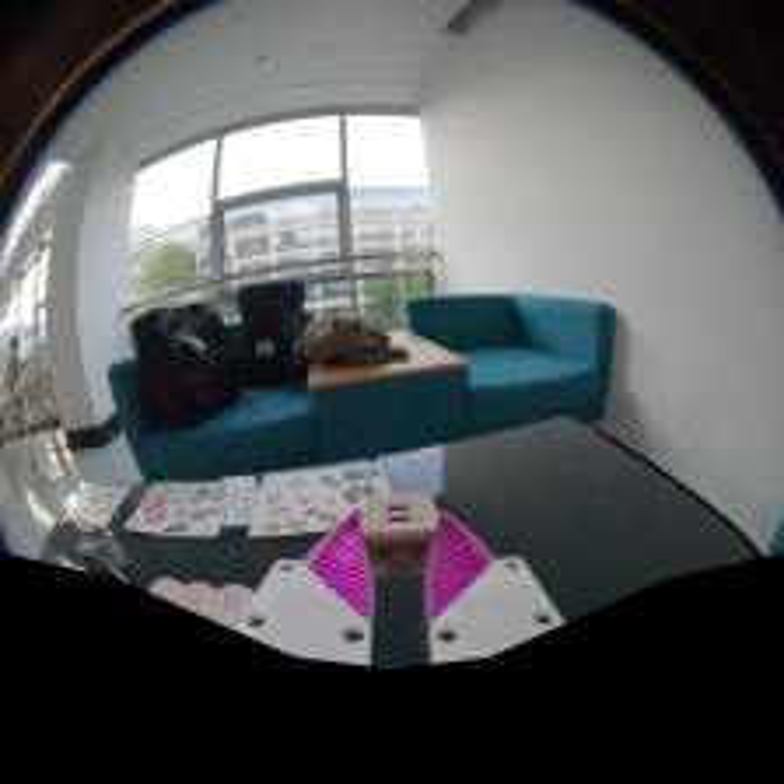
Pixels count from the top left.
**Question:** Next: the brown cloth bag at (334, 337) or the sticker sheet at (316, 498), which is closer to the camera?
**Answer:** the sticker sheet

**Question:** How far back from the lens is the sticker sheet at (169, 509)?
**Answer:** 39.6 centimeters

